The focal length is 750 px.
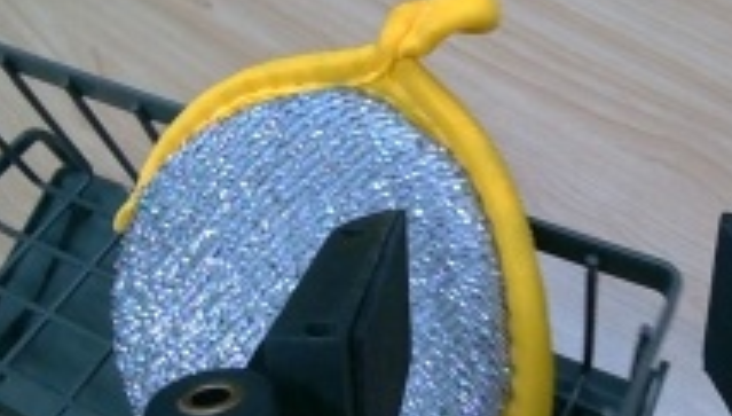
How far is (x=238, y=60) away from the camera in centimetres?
38.7

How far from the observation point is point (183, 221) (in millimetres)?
177

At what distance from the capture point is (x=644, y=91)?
318 millimetres

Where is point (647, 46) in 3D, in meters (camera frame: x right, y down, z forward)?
(0.131, -0.075, 0.334)

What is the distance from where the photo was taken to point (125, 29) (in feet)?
1.379

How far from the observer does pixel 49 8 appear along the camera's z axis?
44.5cm

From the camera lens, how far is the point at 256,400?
7.1 cm

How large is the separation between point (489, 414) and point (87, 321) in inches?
7.05

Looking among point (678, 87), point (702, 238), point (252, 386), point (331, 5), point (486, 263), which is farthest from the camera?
point (331, 5)

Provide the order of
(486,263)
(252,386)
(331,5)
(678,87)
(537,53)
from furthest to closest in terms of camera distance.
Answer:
(331,5)
(537,53)
(678,87)
(486,263)
(252,386)

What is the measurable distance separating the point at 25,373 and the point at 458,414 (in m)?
0.188

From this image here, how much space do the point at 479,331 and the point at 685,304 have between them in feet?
0.482

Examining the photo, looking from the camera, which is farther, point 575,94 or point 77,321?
point 575,94

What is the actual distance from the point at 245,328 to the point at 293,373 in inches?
3.74

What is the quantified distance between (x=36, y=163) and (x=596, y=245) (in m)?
0.291

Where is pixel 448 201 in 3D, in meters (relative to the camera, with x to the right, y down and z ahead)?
(0.016, -0.001, 0.144)

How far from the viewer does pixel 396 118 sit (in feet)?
0.491

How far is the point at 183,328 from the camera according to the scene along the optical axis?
0.579 feet

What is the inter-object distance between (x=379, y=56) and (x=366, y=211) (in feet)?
0.101

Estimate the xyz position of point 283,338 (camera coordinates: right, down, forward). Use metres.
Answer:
(-0.008, 0.013, 0.074)

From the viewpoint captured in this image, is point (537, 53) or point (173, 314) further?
point (537, 53)

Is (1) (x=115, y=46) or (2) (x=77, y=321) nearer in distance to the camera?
(2) (x=77, y=321)

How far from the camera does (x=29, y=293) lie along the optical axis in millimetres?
281
